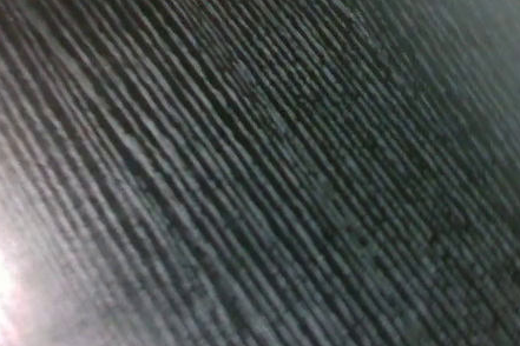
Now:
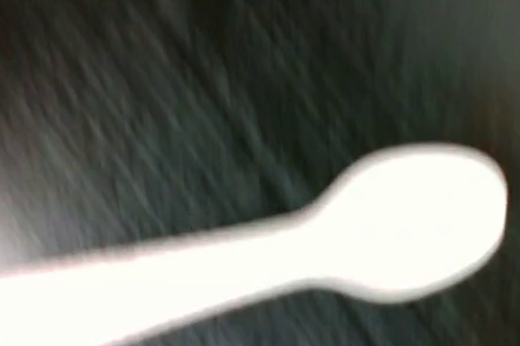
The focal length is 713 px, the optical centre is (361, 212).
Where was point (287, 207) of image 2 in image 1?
out of view
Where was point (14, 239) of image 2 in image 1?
out of view
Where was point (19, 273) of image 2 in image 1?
out of view
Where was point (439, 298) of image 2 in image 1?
out of view
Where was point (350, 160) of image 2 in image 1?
out of view
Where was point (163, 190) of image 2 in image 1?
out of view
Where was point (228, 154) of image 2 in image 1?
out of view
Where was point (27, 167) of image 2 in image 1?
out of view
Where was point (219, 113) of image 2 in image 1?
out of view
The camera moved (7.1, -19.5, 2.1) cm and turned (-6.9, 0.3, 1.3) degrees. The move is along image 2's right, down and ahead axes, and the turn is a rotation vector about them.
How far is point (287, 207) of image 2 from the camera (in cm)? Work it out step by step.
In image 1: out of view, so can't triangulate
Estimated depth ~ 22.8 cm
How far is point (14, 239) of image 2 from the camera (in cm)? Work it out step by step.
In image 1: out of view, so can't triangulate
Estimated depth ~ 23.3 cm
